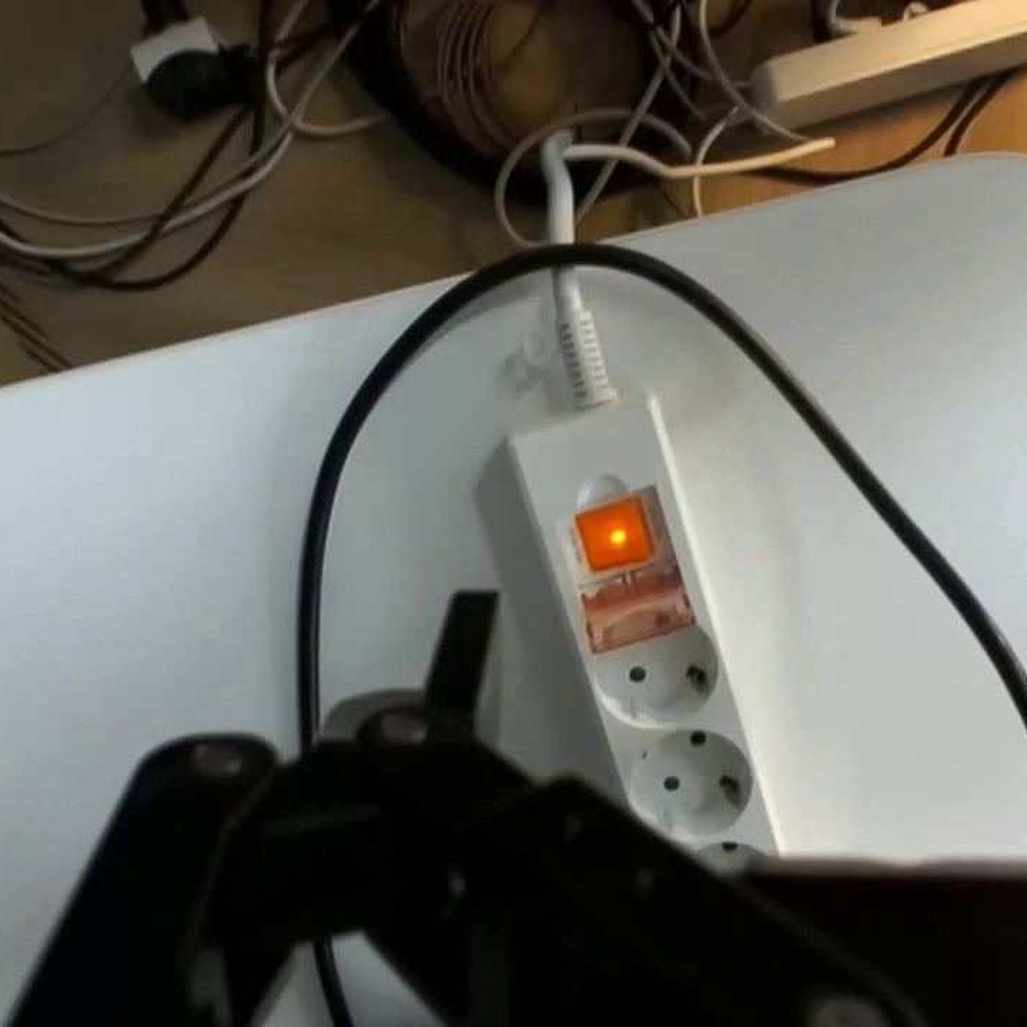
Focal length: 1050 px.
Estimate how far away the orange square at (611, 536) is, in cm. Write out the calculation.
Physical span ≈ 2.1 cm
Endpoints: (582, 545), (647, 526)
Apparent span = √((647 - 582)² + (545 - 526)²) = 68 px
Depth = focal length × physical span / apparent span = 1050 × 2.1 / 68 = 32.4 cm
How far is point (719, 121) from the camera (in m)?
1.00
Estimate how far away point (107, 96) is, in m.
1.01
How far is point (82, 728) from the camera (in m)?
0.37
